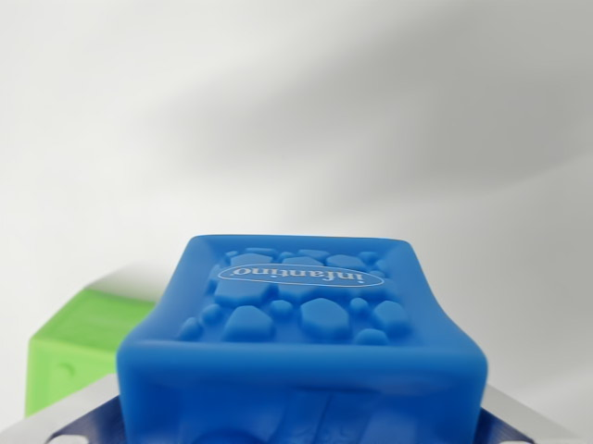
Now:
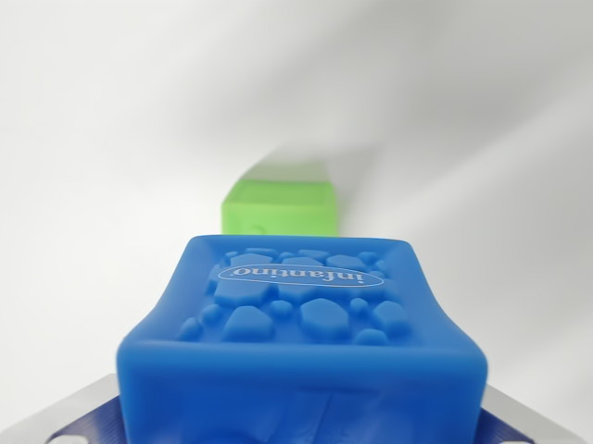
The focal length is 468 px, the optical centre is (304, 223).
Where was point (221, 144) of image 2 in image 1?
[70, 253]
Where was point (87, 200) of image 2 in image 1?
out of view
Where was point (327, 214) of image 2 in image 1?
hidden
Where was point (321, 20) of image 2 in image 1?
[186, 160]
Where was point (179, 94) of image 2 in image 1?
[32, 199]
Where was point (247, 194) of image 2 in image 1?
[72, 322]
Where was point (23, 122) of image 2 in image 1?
out of view
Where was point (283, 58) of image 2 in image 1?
[144, 187]
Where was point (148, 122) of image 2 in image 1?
out of view
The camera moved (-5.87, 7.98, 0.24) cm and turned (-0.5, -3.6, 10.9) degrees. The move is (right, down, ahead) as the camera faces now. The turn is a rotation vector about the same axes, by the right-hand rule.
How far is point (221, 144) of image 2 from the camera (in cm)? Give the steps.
Match in image 1: (70, 253)
Lens distortion: small
Corrected for the turn = (70, 253) rotated by (0.5, 3.6, -10.9) degrees = (115, 288)
Disparity in y = 288 − 144 = 144 px
Pixels from centre = 288 − 223 = 65 px
Depth = (focal length × move down − pixels from centre × move ahead) / disparity = (468 × 7.98 − 65 × 0.24) / 144 = (3734.64 − 15.6) / 144 = 3719.04 / 144 = 25.8 cm
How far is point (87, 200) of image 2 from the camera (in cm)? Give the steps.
Match in image 1: out of view, so can't triangulate
Depth by eye ≈ 26.9 cm
